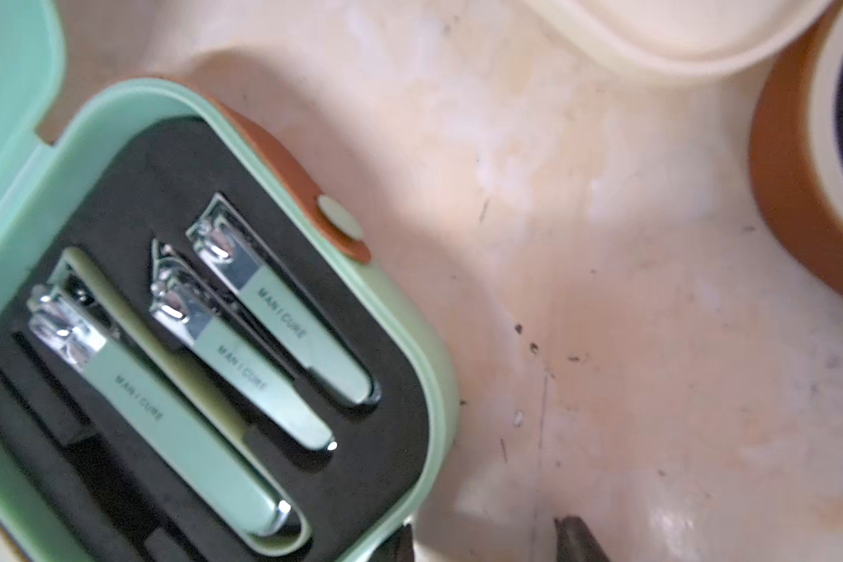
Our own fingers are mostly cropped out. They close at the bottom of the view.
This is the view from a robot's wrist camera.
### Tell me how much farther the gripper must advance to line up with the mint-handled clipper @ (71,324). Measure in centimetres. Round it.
2cm

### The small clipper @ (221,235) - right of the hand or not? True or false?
false

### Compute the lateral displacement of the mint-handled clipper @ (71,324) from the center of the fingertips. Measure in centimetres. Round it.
10cm left

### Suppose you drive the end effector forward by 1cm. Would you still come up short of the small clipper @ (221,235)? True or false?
true

